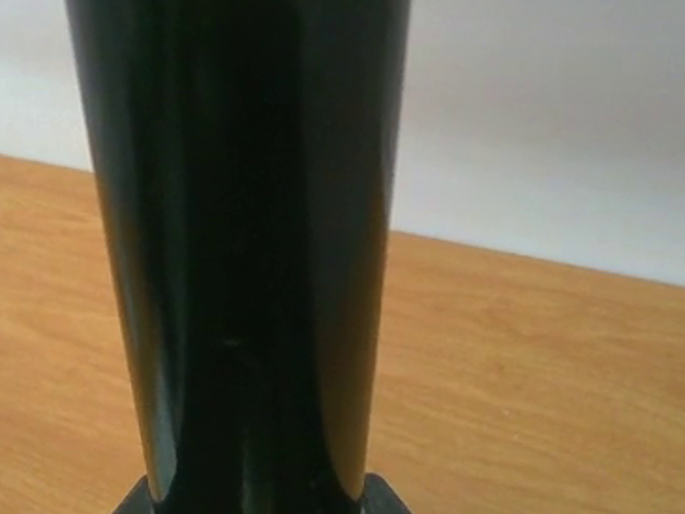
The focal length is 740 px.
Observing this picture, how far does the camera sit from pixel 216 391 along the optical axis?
0.060 m

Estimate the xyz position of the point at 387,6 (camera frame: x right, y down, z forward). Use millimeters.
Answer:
(3, -17, 51)

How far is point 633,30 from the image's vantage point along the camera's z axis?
471 mm

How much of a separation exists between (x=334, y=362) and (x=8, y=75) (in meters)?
0.706

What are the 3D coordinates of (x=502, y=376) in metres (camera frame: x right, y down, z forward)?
(0.107, 0.081, 0.517)

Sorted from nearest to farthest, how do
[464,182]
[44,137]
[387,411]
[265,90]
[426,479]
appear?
[265,90] → [426,479] → [387,411] → [464,182] → [44,137]

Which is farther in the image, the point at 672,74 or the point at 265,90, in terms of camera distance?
the point at 672,74

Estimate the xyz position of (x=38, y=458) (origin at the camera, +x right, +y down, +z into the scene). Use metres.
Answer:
(-0.201, 0.134, 0.469)

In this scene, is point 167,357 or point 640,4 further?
point 640,4

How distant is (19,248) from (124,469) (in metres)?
0.262

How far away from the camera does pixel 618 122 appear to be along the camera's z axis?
513mm

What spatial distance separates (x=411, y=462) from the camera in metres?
0.467

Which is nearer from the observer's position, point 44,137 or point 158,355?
point 158,355

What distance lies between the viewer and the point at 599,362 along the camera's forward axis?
1.720ft

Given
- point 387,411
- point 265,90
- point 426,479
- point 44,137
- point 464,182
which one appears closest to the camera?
point 265,90

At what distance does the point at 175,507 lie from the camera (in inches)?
2.69

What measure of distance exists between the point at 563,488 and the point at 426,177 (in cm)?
25.0

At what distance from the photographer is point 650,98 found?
1.628 feet

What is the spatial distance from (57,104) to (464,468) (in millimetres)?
485

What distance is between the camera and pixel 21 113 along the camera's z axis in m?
0.694

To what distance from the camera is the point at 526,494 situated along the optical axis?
0.451 metres

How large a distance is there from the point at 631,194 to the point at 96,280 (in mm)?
414
